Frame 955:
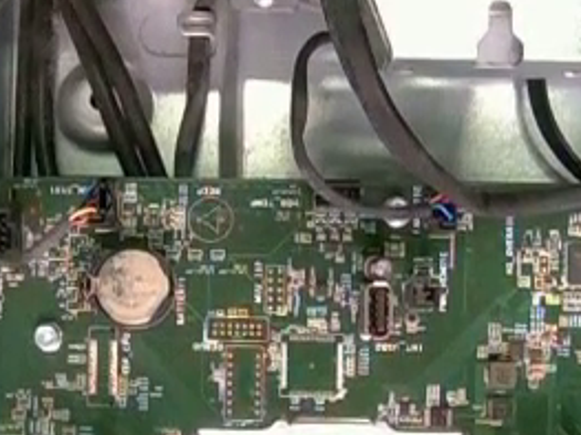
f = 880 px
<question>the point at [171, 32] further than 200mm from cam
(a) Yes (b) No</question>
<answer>a</answer>
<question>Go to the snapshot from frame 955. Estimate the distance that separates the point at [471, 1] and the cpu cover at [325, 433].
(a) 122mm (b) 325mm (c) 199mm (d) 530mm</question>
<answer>a</answer>
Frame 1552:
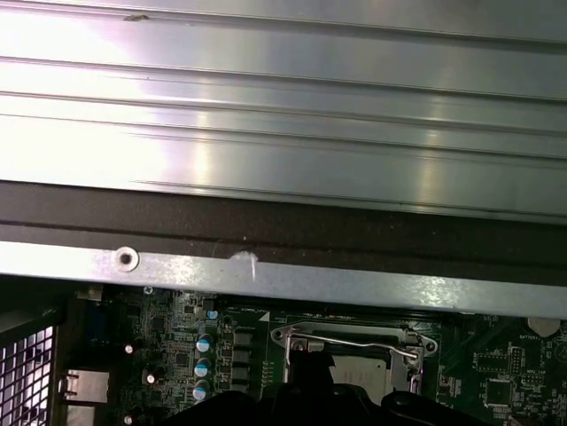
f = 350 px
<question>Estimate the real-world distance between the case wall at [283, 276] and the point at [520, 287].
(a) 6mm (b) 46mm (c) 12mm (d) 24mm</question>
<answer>b</answer>
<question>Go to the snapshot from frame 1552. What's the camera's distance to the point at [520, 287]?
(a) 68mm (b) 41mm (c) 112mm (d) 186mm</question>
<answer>a</answer>
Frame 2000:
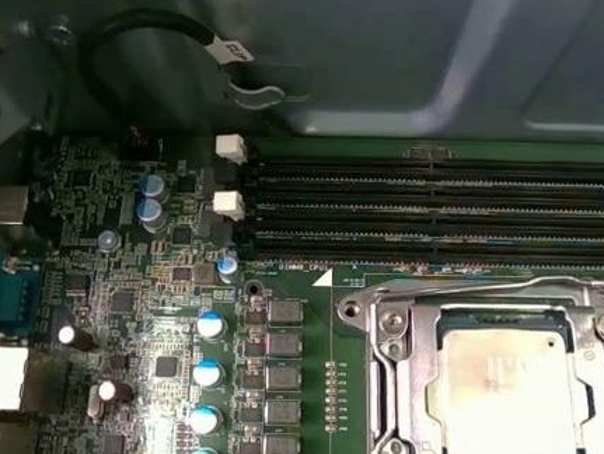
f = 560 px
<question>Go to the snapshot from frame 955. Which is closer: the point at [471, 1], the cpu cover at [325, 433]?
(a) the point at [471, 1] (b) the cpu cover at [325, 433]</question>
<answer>a</answer>
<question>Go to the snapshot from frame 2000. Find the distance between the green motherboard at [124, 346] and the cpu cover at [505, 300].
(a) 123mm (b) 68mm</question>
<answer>a</answer>
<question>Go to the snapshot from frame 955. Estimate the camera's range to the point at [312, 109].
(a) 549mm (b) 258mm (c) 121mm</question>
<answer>b</answer>
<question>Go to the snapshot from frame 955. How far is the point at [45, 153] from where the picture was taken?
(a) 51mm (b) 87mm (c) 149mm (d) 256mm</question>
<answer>d</answer>
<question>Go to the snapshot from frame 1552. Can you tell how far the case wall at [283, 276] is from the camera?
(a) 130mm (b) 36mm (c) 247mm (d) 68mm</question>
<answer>d</answer>
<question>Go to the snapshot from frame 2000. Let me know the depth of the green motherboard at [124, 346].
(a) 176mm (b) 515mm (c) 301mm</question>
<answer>a</answer>
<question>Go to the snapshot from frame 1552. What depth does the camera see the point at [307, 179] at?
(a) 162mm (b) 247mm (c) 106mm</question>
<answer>b</answer>
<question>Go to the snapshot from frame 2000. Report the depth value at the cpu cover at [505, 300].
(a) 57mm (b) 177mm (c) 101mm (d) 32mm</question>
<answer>b</answer>
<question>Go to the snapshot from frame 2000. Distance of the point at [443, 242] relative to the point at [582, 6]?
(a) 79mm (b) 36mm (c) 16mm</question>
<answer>a</answer>
